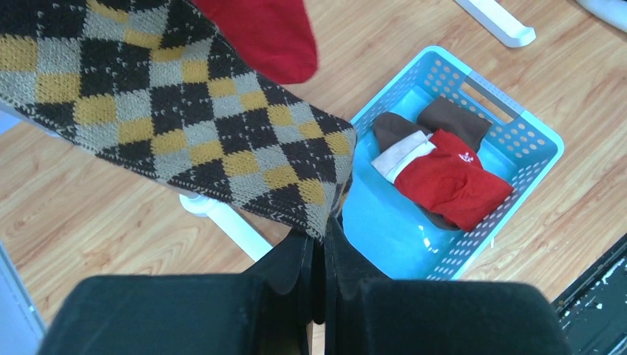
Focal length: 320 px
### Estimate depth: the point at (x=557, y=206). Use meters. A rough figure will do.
0.44 meters from the camera.

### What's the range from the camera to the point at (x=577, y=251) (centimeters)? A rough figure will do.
The point at (x=577, y=251) sits about 42 centimeters away.

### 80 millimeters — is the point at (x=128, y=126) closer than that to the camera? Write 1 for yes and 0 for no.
0

